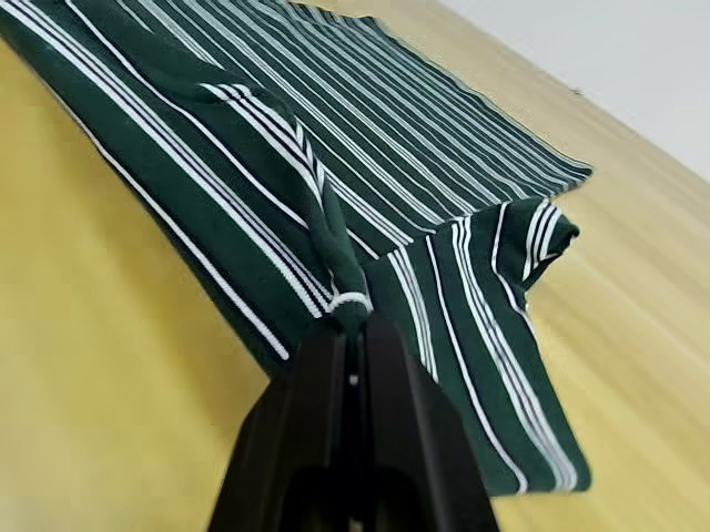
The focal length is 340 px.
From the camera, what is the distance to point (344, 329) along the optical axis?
8.9cm

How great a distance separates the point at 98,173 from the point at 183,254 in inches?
2.45

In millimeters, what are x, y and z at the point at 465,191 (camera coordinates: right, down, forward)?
(77, -67, 234)

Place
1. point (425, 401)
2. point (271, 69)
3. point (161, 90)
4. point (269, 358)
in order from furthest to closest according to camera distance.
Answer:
point (271, 69)
point (161, 90)
point (269, 358)
point (425, 401)

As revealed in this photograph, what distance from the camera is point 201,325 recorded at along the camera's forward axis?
0.428ft

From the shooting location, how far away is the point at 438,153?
0.262 metres

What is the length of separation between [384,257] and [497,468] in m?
0.099

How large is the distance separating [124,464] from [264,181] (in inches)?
4.74

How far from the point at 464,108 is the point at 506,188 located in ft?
0.451

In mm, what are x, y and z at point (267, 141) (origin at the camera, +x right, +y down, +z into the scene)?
(-45, -75, 173)

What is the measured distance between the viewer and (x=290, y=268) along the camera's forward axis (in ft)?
0.451

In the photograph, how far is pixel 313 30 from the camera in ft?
1.124

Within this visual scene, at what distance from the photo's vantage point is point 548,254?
198mm

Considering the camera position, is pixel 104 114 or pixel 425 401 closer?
pixel 425 401

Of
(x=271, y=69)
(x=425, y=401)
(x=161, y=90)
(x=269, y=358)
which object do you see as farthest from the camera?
(x=271, y=69)

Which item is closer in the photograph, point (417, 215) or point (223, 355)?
point (223, 355)

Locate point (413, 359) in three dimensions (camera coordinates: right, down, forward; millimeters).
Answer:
(13, 16, 74)

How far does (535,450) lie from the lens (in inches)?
5.20

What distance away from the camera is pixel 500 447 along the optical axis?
130 mm

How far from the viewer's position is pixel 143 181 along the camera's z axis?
0.497 ft

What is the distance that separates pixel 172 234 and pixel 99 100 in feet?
0.291

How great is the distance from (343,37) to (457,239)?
0.302 metres

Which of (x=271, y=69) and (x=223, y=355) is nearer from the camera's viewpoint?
(x=223, y=355)
